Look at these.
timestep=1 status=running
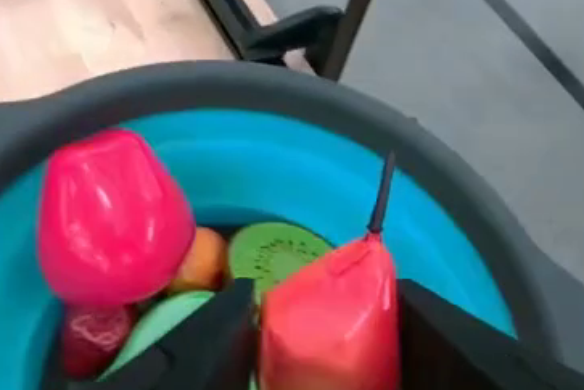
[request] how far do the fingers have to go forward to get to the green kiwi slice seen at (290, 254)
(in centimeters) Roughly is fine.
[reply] 9
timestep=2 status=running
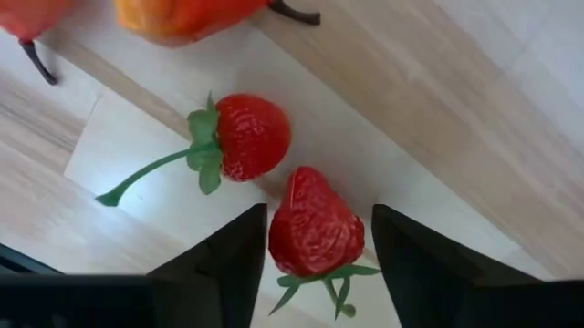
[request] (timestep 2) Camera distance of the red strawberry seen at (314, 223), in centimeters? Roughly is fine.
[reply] 9
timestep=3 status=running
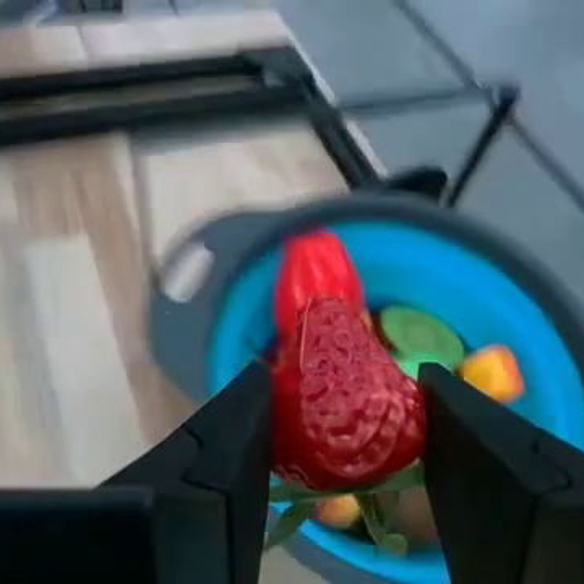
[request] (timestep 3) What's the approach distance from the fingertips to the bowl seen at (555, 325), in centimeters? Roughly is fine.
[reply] 15
